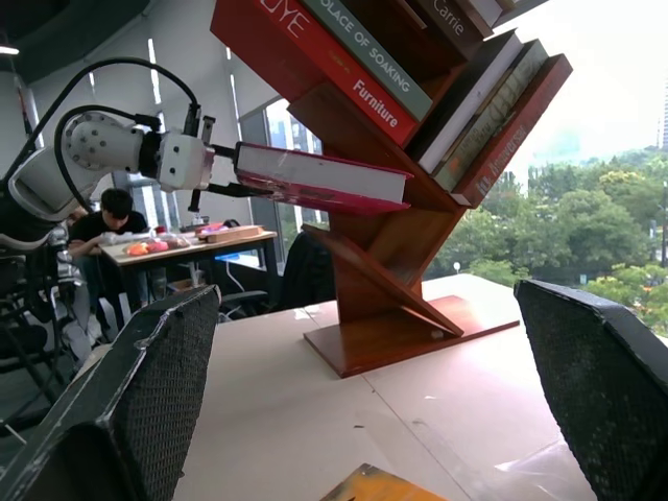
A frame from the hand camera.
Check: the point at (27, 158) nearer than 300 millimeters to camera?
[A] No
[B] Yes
[A] No

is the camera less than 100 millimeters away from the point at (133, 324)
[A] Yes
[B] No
[A] Yes

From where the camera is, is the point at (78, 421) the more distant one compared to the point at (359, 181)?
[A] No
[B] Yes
[A] No

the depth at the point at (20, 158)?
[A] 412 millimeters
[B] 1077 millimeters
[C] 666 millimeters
[A] 412 millimeters

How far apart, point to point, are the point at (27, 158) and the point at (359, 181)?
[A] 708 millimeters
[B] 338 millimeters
[B] 338 millimeters

